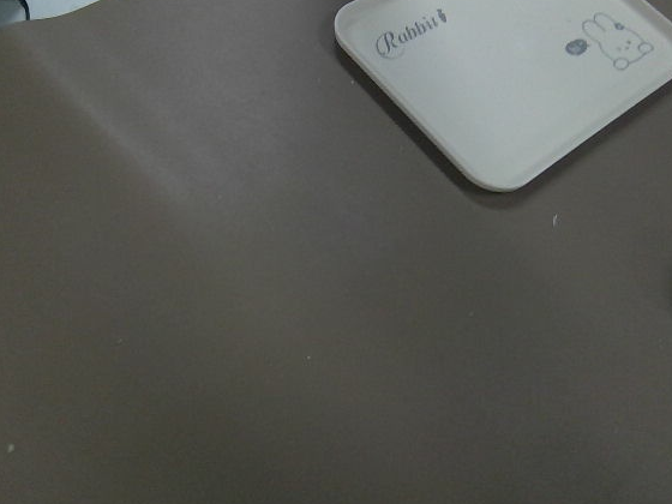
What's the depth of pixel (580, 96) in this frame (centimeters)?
About 49.4 centimeters
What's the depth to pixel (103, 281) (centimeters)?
About 36.1 centimeters
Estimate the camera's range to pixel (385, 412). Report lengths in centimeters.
About 35.2 centimeters
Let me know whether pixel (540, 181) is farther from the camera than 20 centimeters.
Yes
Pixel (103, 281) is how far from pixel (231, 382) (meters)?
About 0.106 meters
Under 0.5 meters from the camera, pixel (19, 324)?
Yes
